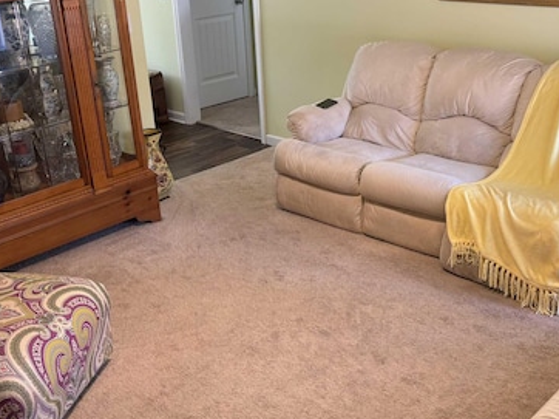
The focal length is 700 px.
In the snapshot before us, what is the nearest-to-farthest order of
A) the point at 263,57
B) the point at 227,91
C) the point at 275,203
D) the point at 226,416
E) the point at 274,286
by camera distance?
1. the point at 226,416
2. the point at 274,286
3. the point at 275,203
4. the point at 263,57
5. the point at 227,91

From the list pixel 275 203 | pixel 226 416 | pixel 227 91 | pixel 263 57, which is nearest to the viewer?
pixel 226 416

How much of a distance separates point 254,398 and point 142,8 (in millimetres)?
4544

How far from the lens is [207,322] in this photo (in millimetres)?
3267

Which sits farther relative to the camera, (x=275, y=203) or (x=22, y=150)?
(x=275, y=203)

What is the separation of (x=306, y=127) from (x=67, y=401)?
2.31 meters

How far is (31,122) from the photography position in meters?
3.89

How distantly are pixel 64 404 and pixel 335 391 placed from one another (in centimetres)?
104

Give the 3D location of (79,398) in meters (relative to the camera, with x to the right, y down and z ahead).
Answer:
(-0.80, 0.75, 2.78)

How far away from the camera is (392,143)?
14.0 feet

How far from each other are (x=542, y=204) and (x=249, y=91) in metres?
4.45

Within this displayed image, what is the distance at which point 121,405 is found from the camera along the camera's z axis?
8.94 ft

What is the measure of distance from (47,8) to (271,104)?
224 centimetres

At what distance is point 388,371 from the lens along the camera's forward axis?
2834mm

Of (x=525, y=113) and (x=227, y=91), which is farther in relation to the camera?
(x=227, y=91)

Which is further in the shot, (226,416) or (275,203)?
(275,203)

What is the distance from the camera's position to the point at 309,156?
417cm

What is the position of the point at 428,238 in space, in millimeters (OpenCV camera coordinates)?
(798, 158, 3723)

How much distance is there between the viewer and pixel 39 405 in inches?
94.1

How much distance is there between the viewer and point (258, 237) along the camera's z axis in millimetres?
4129

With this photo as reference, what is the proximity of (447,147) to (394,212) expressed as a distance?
1.77ft

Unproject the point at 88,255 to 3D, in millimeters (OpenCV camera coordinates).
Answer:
(-1084, 266, 3988)

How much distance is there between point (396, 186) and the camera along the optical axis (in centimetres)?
374
